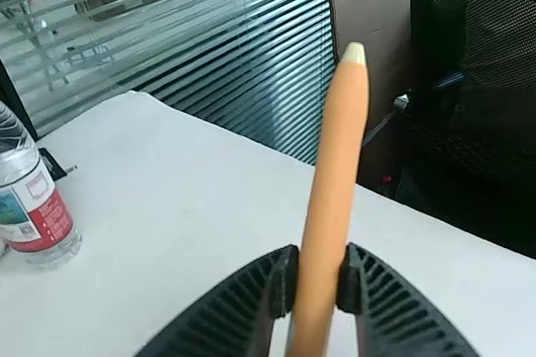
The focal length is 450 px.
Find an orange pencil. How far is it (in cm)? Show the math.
Location: (324, 243)
Edges: (303, 231), (346, 239)
Span in the image = sqrt((346 - 303)^2 + (239 - 231)^2) = 44 px
Real span ≈ 1.3 cm
Depth = focal length * real span / span in the image = 450 * 1.3 / 44 = 13.3 cm
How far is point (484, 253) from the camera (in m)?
0.51
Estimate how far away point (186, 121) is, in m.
0.66
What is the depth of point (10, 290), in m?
0.45
